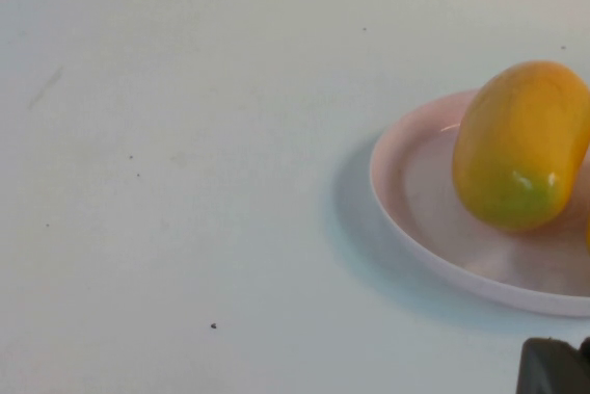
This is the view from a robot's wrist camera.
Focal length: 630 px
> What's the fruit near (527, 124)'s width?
approximately 6.3 cm
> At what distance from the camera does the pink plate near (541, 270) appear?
approximately 30.6 cm
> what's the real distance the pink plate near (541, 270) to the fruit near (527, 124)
approximately 7.0 cm
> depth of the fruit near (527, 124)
approximately 28.9 cm
